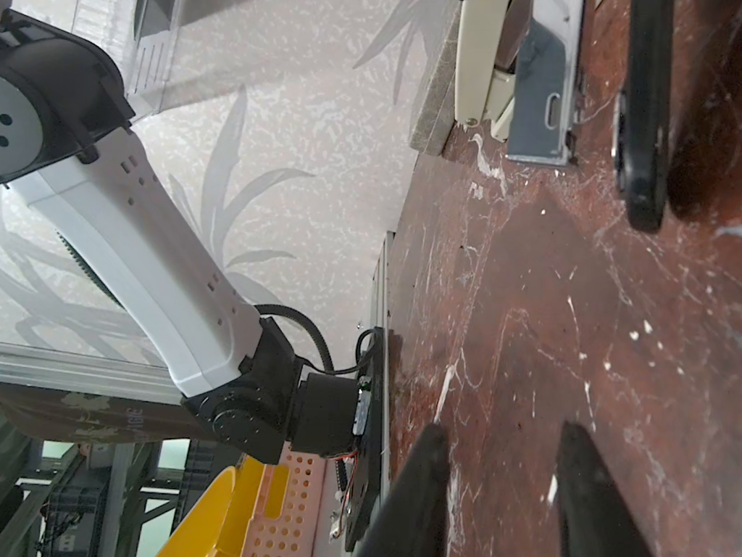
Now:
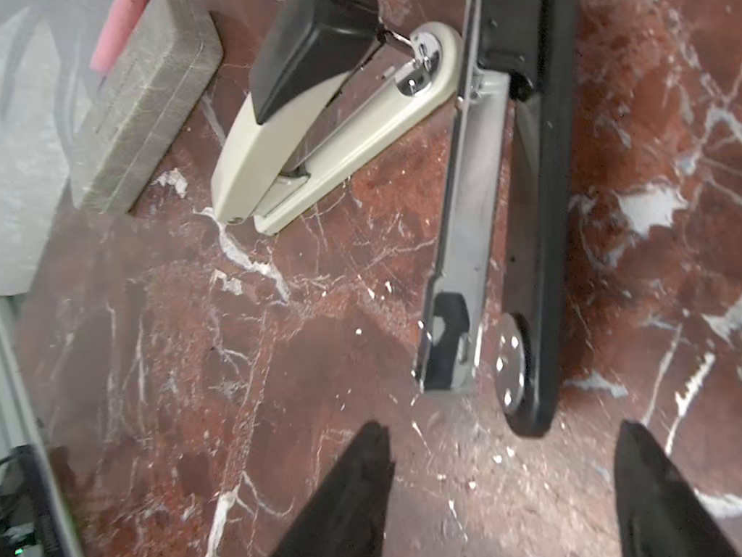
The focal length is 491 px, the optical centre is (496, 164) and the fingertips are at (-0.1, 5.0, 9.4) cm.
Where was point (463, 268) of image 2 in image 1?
[554, 16]
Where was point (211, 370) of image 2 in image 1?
[459, 264]
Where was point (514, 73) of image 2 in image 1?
out of view
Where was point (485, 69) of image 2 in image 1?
out of view
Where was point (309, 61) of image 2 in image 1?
out of view
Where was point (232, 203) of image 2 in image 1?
[464, 96]
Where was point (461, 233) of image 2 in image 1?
out of view
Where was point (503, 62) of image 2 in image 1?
out of view
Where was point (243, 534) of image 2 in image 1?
[454, 401]
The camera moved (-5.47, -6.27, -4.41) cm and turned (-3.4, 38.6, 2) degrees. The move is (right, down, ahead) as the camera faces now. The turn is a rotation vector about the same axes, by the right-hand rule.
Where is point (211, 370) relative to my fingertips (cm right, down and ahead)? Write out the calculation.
Match in image 1: (459, 264)
Lens distortion: small
With the camera's turn undone = (459, 264) rotated by (3.4, -38.6, -2) degrees = (48, 272)
Shift in x = 48 - 211 = -163 px
Pixels from centre = 48 - 496 = -448 px
Depth = (focal length * move right - pixels from centre * move ahead) / shift = (491 * (-5.47) - (-448) * (-4.41)) / (-163) = (-2685.77 - 1975.68) / (-163) = -4661.45 / (-163) = 28.6 cm
Right of the camera ≈ -16.5 cm
Down from the camera ≈ 11.2 cm
From the fingertips = (right, down, depth) - fingertips = (-16.5, 11.2, 28.6) - (-0.1, 5.0, 9.4) = (-16.4, 6.2, 19.2) cm
Between the fingers? no
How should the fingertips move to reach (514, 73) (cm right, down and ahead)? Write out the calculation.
Match in image 1: out of view, so can't triangulate
Estimated depth ≈ 15.2 cm
Right of the camera ≈ 0.6 cm
Down from the camera ≈ -2.6 cm
From the fingertips = (right, down, depth) - fingertips = (0.6, -2.6, 15.2) - (-0.1, 5.0, 9.4) = (0.7, -7.6, 5.8) cm
Between the fingers? no
